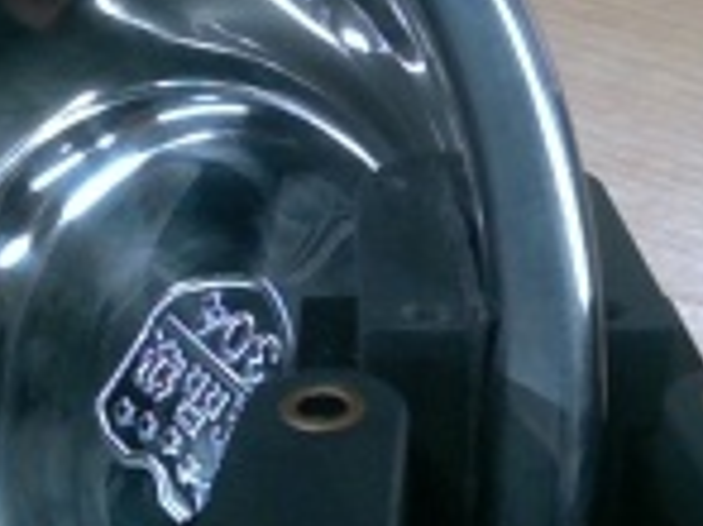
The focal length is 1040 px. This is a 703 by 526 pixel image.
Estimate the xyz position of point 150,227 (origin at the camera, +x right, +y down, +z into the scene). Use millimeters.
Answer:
(-27, -5, 142)

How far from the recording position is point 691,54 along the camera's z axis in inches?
6.48

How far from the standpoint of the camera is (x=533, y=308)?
0.075 m

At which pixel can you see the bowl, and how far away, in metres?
(64, 274), 0.148 metres

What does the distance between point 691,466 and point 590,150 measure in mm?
108

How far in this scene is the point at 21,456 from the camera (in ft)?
0.480

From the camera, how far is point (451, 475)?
75mm

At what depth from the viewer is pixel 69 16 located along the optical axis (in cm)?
14.2

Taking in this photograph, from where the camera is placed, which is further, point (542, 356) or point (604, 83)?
point (604, 83)

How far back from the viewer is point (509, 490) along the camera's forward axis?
7.4 centimetres

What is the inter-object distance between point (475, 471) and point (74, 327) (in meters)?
0.083

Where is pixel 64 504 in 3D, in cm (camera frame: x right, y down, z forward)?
(-3.7, 3.1, 14.0)

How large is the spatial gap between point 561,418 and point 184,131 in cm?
8.3

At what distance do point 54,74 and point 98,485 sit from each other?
0.188 feet

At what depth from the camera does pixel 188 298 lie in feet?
0.432

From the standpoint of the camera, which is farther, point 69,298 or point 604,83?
point 604,83

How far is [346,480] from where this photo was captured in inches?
2.50
